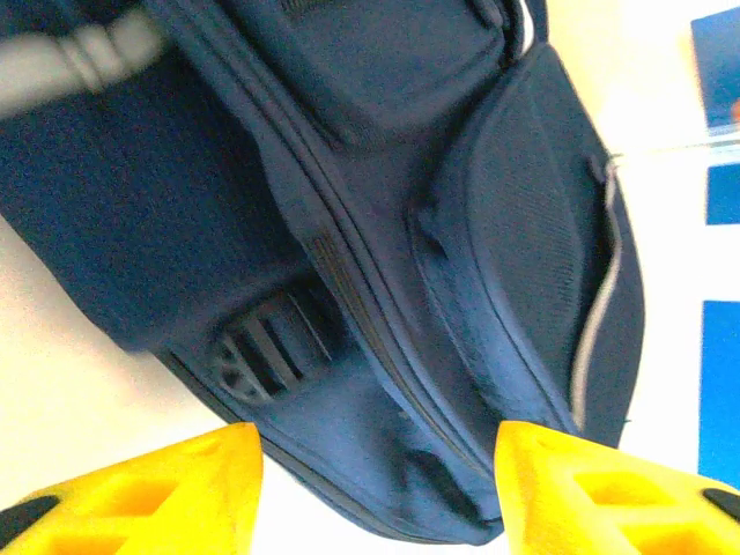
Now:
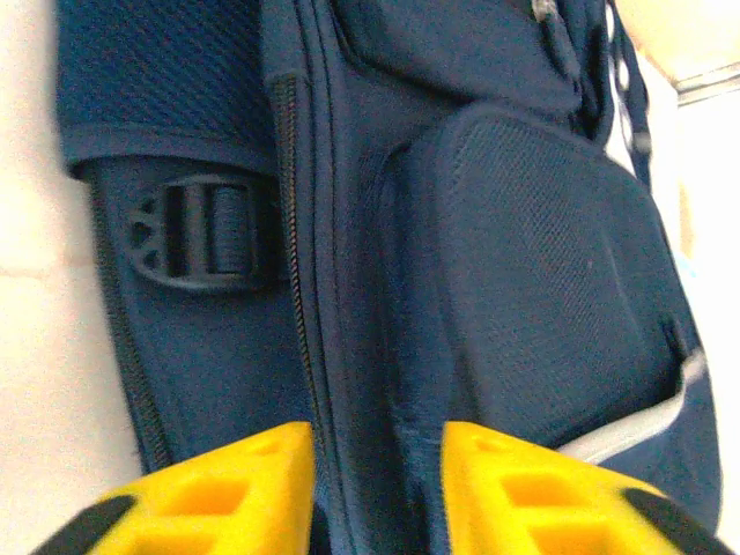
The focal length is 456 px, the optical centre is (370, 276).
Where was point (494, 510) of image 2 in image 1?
on the gripper
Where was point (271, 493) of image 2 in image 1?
on the gripper
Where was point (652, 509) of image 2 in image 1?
on the gripper
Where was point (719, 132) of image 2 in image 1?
[634, 196]
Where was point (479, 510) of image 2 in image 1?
on the gripper
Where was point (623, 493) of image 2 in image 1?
on the gripper
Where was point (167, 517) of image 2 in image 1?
on the gripper
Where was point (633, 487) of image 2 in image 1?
on the gripper
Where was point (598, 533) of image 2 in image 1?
on the gripper
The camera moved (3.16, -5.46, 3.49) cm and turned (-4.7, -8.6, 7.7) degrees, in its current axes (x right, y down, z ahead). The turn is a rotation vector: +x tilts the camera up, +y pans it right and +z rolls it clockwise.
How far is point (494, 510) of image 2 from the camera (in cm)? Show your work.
Same point in image 1: it moves with the camera, so can't triangulate
Estimated depth ≈ 6.0 cm
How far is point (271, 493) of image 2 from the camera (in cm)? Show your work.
Same point in image 1: it moves with the camera, so can't triangulate
Estimated depth ≈ 6.5 cm
